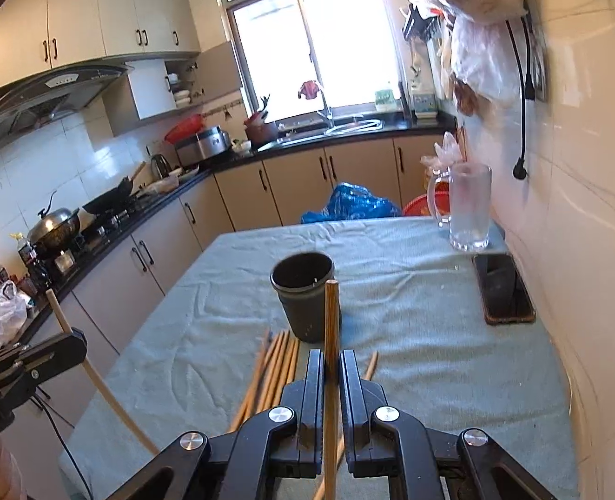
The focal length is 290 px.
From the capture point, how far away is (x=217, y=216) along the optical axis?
68.86 inches

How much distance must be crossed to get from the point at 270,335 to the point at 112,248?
985mm

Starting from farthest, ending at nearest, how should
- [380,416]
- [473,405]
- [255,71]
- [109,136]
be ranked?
[255,71], [109,136], [473,405], [380,416]

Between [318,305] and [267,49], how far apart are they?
7.172 ft

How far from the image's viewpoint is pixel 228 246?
0.721 metres

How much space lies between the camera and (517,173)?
0.529 metres

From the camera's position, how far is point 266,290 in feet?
1.688

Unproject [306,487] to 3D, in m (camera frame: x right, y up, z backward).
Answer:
(-0.006, -0.228, -0.207)

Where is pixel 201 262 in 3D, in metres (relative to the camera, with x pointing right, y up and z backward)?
(-0.267, -0.026, -0.685)

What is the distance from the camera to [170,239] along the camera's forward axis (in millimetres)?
1347

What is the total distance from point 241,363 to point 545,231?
655 mm

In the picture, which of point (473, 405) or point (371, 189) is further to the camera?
point (371, 189)

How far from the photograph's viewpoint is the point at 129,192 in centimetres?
129.9

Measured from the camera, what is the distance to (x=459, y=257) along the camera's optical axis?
45.7 cm

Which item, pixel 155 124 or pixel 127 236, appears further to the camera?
pixel 155 124

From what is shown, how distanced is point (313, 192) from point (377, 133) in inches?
19.68

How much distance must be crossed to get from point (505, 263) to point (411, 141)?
1116 mm

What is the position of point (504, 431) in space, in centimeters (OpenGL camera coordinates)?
(20.0, -18.0, -19.5)

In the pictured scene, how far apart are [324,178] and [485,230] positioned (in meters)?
1.190

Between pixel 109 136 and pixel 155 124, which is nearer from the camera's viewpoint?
pixel 109 136

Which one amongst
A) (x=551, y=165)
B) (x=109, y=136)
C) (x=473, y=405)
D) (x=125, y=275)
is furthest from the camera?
(x=109, y=136)

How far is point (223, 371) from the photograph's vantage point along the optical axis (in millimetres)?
368

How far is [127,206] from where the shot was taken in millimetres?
1320
